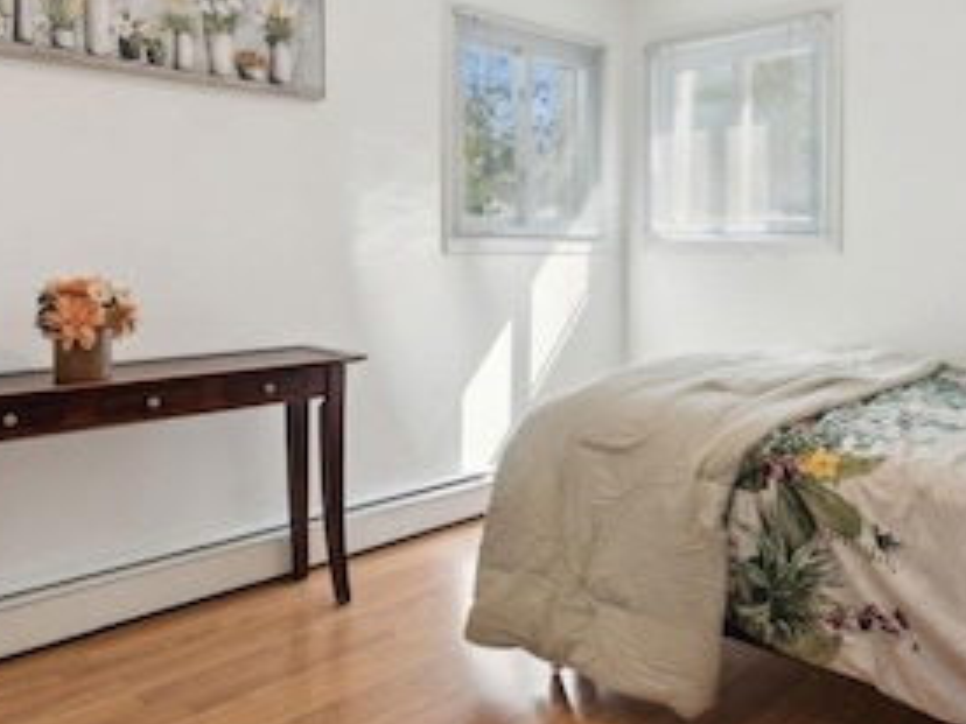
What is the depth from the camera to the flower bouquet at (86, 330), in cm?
214.5
